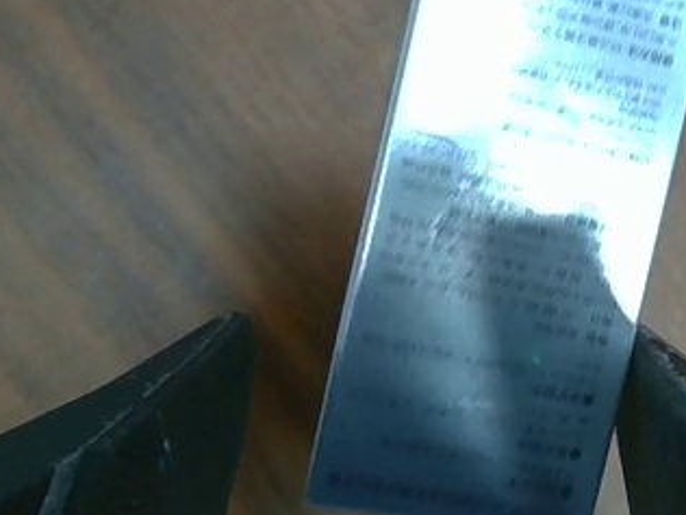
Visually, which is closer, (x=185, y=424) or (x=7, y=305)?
(x=185, y=424)

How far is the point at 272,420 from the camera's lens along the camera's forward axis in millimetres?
165

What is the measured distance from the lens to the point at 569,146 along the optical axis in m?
0.119

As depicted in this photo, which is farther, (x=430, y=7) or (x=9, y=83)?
(x=9, y=83)

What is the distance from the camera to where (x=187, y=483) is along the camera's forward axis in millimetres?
122

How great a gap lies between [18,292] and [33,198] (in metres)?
0.017

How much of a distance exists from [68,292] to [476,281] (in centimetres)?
8.1

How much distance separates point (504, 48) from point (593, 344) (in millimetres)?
45

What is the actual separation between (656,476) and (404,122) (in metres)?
0.061

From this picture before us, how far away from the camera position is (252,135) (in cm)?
16.0

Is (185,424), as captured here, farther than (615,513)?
No

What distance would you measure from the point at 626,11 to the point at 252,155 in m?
0.074

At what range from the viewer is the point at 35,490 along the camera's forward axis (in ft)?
0.278

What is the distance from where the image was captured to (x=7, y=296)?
0.543ft

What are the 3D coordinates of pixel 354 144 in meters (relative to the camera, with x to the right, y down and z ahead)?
(0.003, -0.021, 0.159)

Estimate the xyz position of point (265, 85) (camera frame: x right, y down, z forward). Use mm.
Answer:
(-14, -32, 159)

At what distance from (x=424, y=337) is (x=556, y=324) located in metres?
0.020

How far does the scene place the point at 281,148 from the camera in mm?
160

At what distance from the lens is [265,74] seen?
0.520ft

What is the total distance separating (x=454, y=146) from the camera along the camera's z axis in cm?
12.1

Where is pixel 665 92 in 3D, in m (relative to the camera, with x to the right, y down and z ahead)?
(0.047, -0.024, 0.118)
